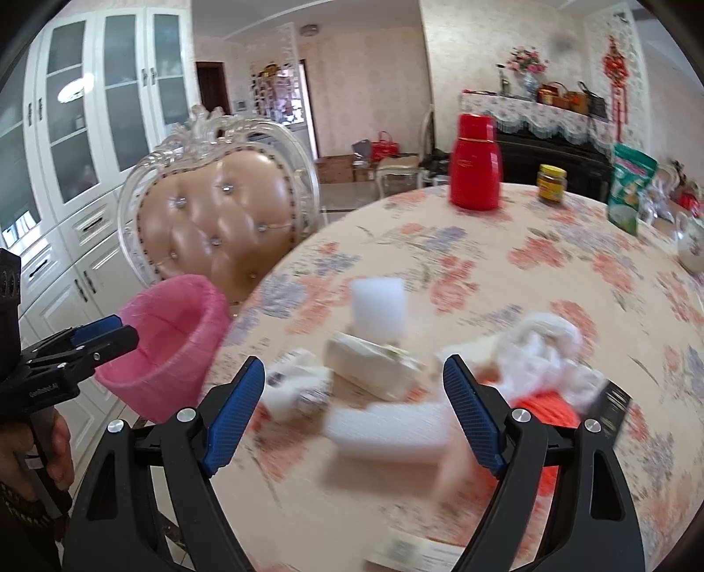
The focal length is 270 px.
Q1. I'm trying to tell which is farther from the camera, the surface at 272,311 or the surface at 122,295.
A) the surface at 272,311 B) the surface at 122,295
A1. B

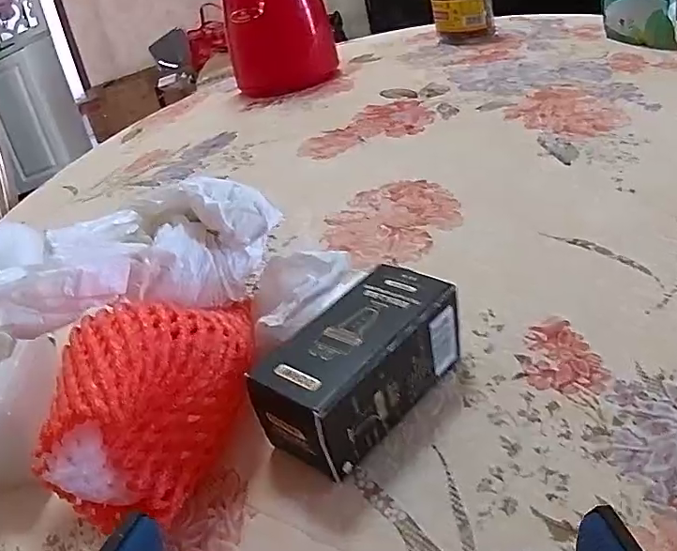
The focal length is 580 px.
Q2. I'm trying to tell which is farther from the camera, the surface at 293,207 or the surface at 226,430.
A) the surface at 293,207 B) the surface at 226,430
A2. A

